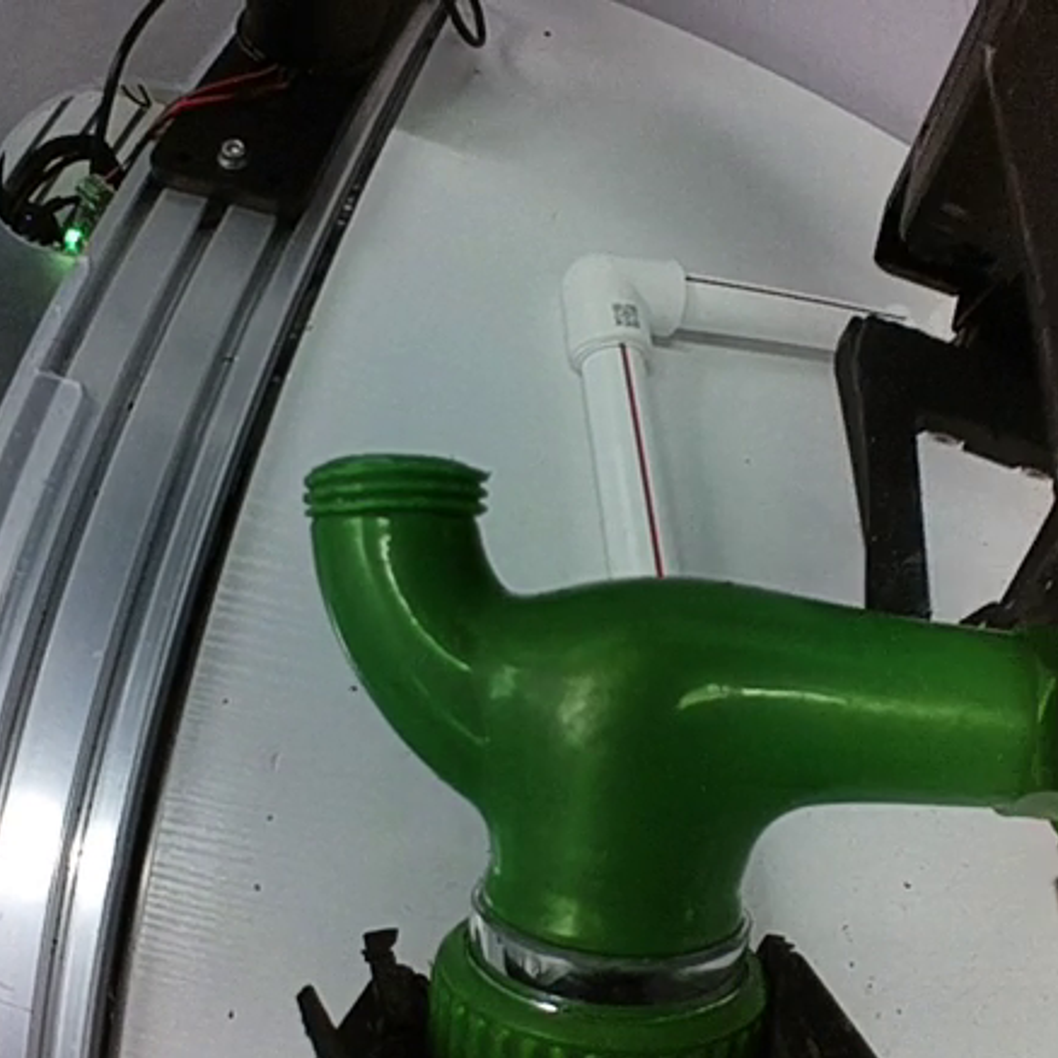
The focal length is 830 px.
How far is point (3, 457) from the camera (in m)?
0.233
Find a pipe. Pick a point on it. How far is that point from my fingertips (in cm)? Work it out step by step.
Where the fingertips would meet: at (602, 997), depth: about 9.4 cm
Pipe: at (631, 725), depth: about 6.7 cm
Ahead = object depth - fingertip depth = 6.7 - 9.4 = -2.7 cm
Right of the fingertips: about 0.2 cm
Down from the fingertips: about -3.9 cm
Total distance = sqrt(ahead^2 + right^2 + down^2) = sqrt((-2.7)^2 + 0.2^2 + (-3.9)^2) = 4.7 cm
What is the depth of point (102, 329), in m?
0.257
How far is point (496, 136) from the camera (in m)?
0.356
